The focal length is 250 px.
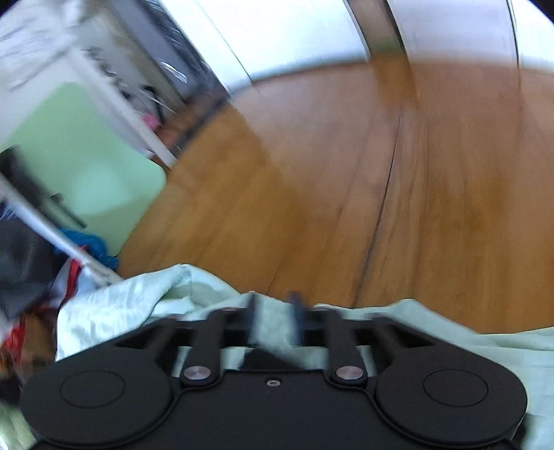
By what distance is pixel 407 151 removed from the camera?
0.434 metres

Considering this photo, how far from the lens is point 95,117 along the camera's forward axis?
0.674 m

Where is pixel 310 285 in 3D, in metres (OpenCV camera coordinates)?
(0.055, 0.066, 0.370)

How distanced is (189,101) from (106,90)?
143.0 centimetres

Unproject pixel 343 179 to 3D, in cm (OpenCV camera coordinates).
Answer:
(13.5, -11.3, 47.0)

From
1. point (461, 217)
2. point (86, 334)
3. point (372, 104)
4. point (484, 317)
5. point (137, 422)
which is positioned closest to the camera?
point (137, 422)

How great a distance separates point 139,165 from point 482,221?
1.003 meters

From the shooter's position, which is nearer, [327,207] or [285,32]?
[327,207]

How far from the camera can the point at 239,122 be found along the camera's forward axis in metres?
0.950

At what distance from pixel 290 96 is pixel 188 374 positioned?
1.027 metres

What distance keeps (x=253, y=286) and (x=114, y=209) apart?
0.675m

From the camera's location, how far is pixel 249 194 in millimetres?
590

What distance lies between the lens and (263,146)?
0.713 m

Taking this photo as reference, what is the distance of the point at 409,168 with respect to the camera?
1.337 feet

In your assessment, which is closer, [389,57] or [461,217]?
[461,217]

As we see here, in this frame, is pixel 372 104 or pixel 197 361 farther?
pixel 372 104

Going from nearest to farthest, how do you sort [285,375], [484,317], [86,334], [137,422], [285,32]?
[137,422], [285,375], [484,317], [86,334], [285,32]

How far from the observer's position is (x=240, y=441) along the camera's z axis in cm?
3.7

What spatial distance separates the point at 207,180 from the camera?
752 millimetres

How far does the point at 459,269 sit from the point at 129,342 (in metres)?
0.348

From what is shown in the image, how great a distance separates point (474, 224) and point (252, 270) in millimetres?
367

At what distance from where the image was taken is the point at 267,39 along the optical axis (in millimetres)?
987

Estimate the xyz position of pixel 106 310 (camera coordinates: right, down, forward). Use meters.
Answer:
(-0.334, 0.143, 0.433)
